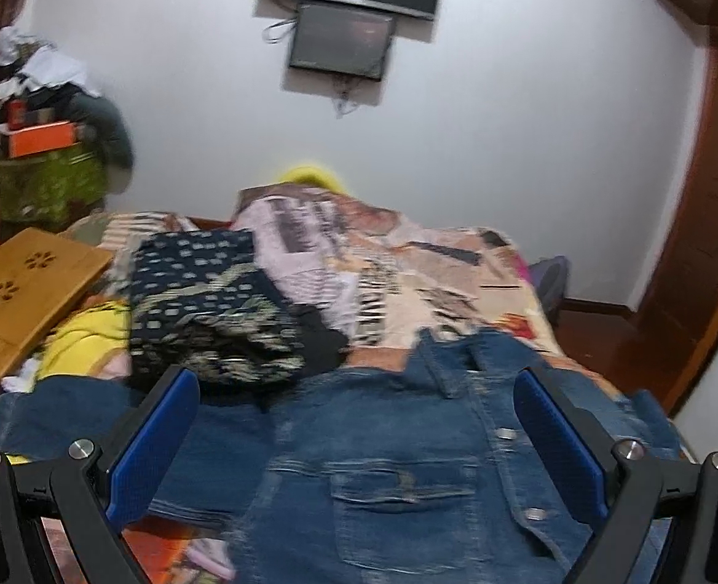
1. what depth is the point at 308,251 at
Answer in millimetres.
approximately 746 mm
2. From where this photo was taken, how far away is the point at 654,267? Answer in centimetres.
approximately 181.1 cm
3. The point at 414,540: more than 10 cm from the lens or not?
yes
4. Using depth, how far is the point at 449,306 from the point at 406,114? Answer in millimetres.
approximately 1078 mm
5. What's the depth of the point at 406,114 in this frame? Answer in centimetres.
approximately 144.1 cm
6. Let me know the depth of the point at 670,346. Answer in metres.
approximately 1.596 m
